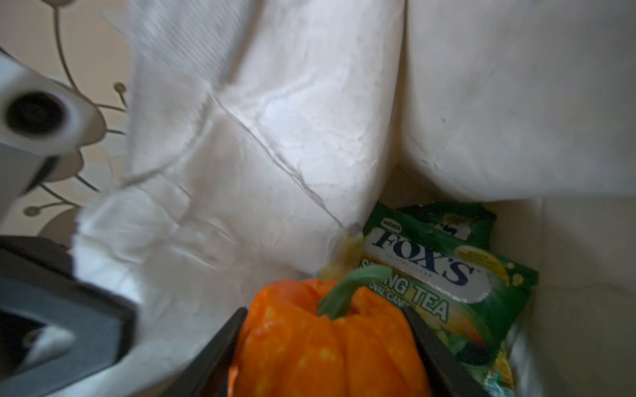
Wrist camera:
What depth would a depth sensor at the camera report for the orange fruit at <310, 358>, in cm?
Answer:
6.1
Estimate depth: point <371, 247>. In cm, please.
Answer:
18.8
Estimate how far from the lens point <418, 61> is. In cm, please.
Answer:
9.2
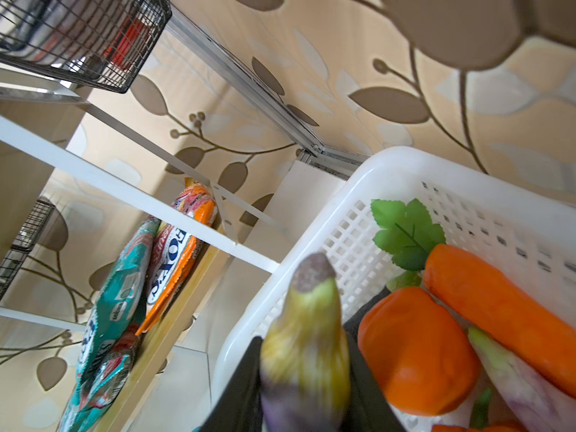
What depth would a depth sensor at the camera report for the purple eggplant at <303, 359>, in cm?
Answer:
6.7
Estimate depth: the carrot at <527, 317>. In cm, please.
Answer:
11.8
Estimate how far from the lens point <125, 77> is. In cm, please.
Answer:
30.5
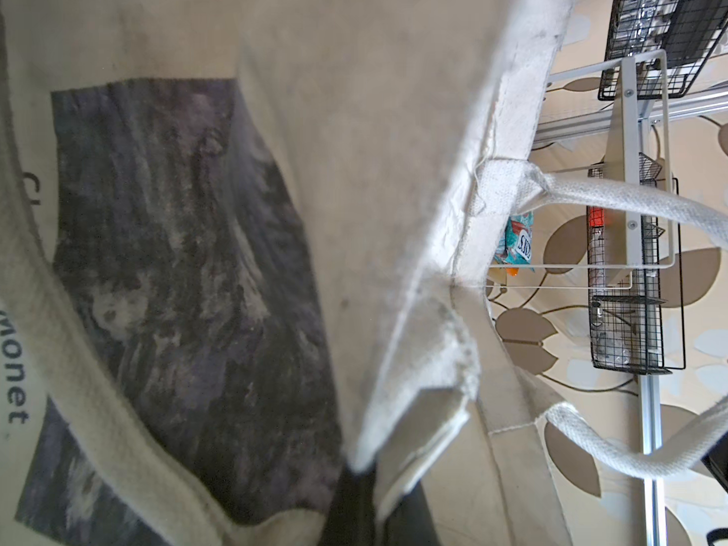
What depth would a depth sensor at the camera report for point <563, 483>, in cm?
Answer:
71.9
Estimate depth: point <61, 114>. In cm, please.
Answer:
11.2
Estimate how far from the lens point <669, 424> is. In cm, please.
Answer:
62.2
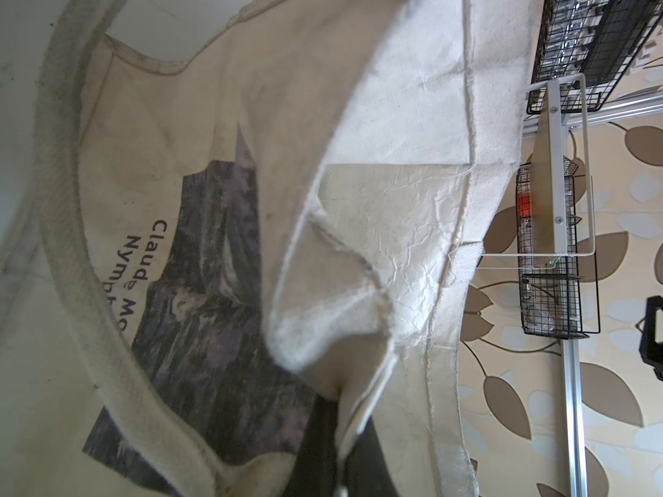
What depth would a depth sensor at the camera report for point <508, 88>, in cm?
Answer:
16.2
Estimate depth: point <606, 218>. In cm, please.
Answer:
65.3
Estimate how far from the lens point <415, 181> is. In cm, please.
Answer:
21.5
